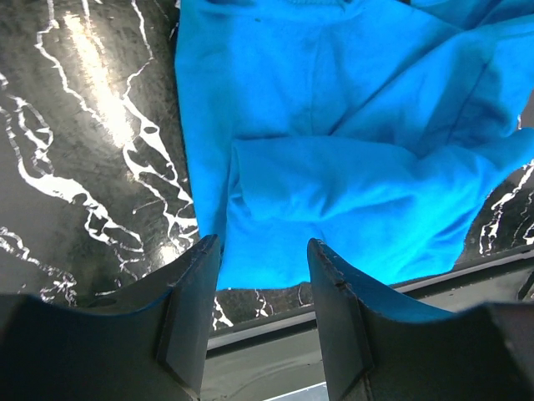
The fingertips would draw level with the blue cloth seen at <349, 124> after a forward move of 80 mm.
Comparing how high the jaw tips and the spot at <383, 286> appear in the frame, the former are higher.
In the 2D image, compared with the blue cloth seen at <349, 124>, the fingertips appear lower.
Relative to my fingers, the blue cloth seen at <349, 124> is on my right.
